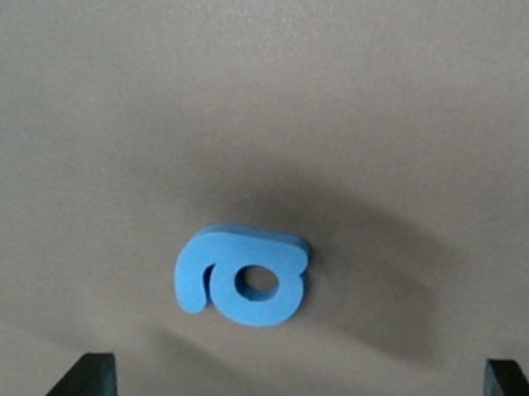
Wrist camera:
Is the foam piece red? No, it's blue.
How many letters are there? There is one letter.
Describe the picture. A blue foam letter that looks like an "a" lies on a plain greyish-brown surface, with dark gripper tips at the bottom corners.
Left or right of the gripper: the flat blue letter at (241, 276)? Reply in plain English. From what I can see, left.
